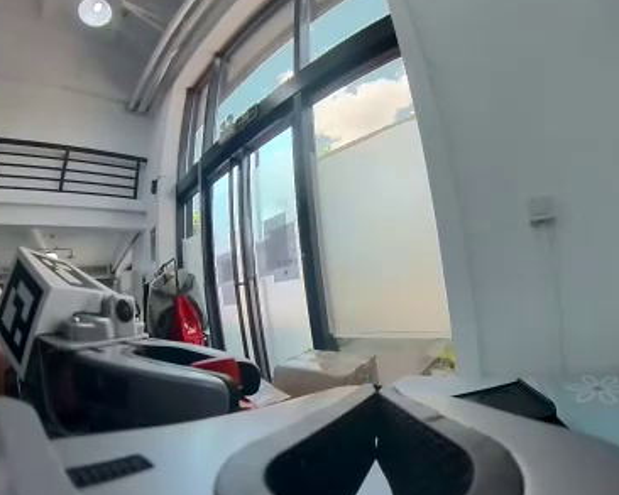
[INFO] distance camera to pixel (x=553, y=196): 0.56 metres
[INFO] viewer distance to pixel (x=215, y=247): 2.74 metres
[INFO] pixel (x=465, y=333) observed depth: 0.73 metres
